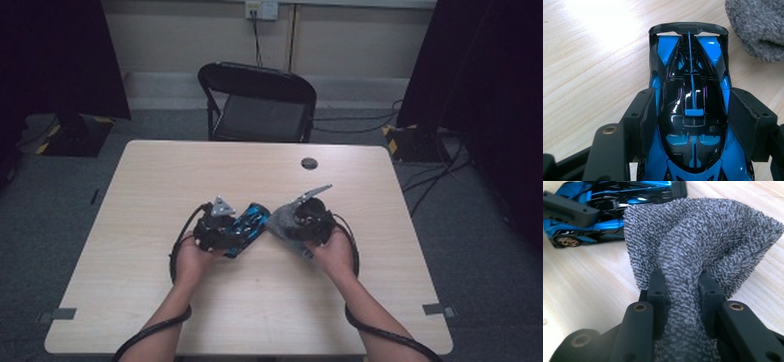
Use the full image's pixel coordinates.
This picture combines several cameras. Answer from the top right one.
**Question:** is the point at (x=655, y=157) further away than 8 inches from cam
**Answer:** No

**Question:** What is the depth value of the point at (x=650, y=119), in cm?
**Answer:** Somewhere near 8.2 centimetres.

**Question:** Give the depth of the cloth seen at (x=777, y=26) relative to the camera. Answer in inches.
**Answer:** 4.3 inches, roughly.

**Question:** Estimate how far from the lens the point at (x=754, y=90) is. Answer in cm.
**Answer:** It's 14.4 centimetres away.

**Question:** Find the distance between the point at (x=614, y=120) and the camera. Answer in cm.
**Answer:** Estimated at 13.5 centimetres.

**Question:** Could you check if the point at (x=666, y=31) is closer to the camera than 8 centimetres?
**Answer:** No

